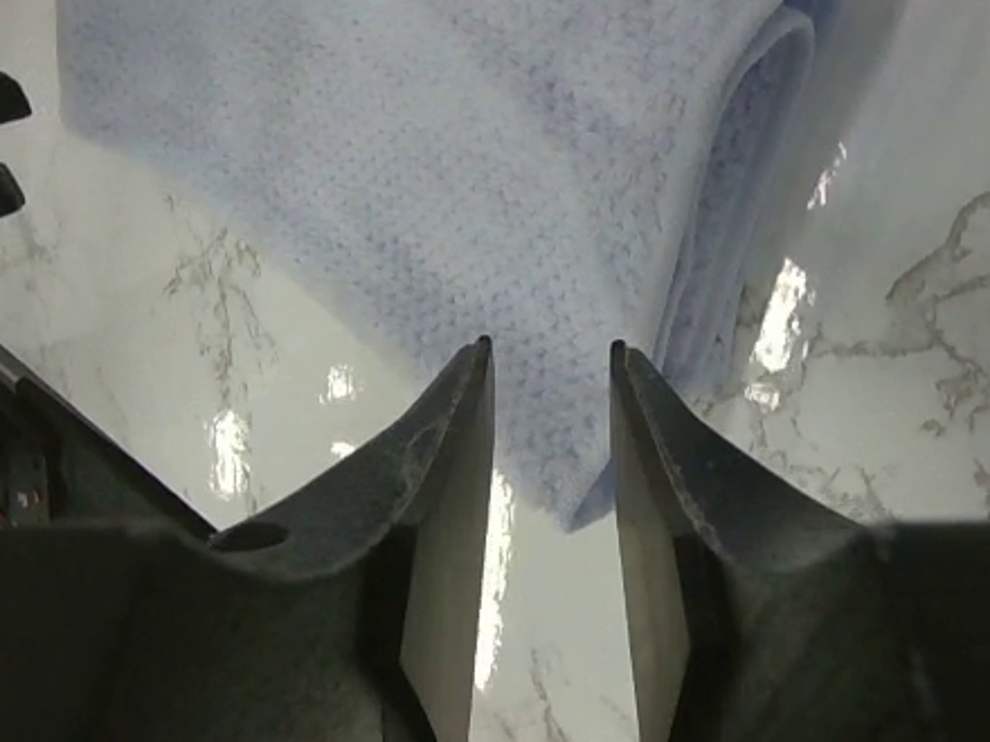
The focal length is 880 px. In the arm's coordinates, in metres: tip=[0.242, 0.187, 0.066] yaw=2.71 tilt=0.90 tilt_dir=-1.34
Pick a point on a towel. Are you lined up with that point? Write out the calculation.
Towel: at (478, 61)
Going straight down, the gripper lands at: (645, 323)
Offset right in the image ≈ -0.044 m
Offset up in the image ≈ 0.051 m
Image right, in the arm's axes = (cos(yaw), sin(yaw)) = (cos(2.71), sin(2.71)) = (-0.908, 0.418)
Image up, in the arm's axes = (-sin(yaw), cos(yaw)) = (-0.418, -0.908)
Move = offset right × image right + offset up × image up = -0.044 × (-0.908, 0.418) + 0.051 × (-0.418, -0.908) = (0.019, -0.065) m
Goal = tip + move = (0.242, 0.187) + (0.019, -0.065) = (0.261, 0.122) m
Length of the move = √(0.019² + (-0.065)²) = 0.068 m
Lined up (within 0.02 m)? 0.068 ≥ 0.02, so no
